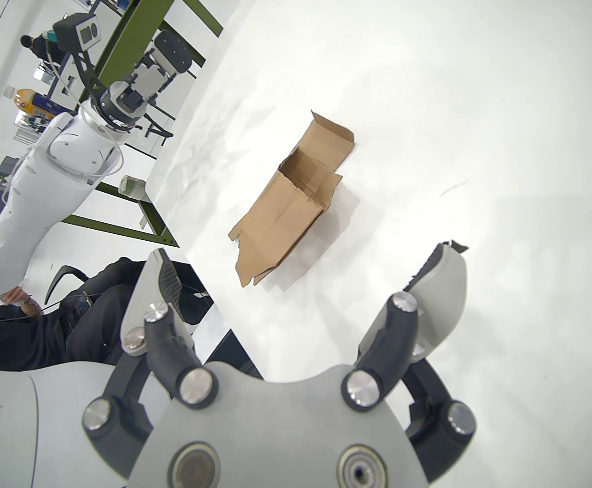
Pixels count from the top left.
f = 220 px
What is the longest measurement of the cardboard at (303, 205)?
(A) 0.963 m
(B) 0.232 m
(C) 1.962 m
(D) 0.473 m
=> (B) 0.232 m
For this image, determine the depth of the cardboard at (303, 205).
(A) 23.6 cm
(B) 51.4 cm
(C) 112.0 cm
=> (A) 23.6 cm
